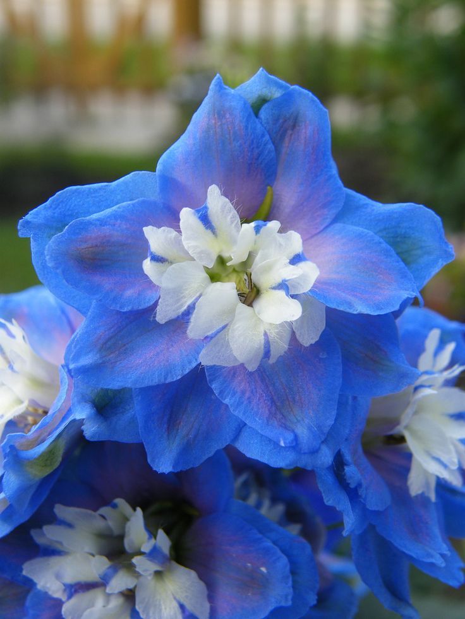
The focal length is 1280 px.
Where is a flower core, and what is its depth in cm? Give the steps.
Position in the image: (234, 283)
Edge pixels: (148, 226), (311, 342)
Size in pixels = √((311 - 148)² + (342 - 226)²) = 200 px
Real size ≈ 2.9 cm
Depth = focal length × real size / size in pixels = 1280 × 2.9 / 200 = 18.6 cm
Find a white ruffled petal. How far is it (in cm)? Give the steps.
Position in the image: (223, 219)
Edge pixels: (213, 185), (230, 255)
Size in pixels = √((230 - 213)² + (255 - 185)²) = 72 px
Real size ≈ 1.1 cm
Depth = focal length × real size / size in pixels = 1280 × 1.1 / 72 = 19.6 cm
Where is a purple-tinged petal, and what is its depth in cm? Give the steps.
Position in the image: (302, 163)
Edge pixels: (292, 87), (311, 235)
Size in pixels = √((311 - 292)² + (235 - 87)²) = 149 px
Real size ≈ 2.3 cm
Depth = focal length × real size / size in pixels = 1280 × 2.3 / 149 = 19.8 cm
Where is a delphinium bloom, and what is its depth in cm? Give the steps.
Position in the image: (237, 285)
Edge pixels: (79, 329), (443, 235)
Size in pixels = √((443 - 79)² + (329 - 235)²) = 376 px
Real size ≈ 5.5 cm
Depth = focal length × real size / size in pixels = 1280 × 5.5 / 376 = 18.7 cm
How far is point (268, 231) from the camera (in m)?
0.186
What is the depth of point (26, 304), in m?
0.222
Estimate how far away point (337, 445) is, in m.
0.186
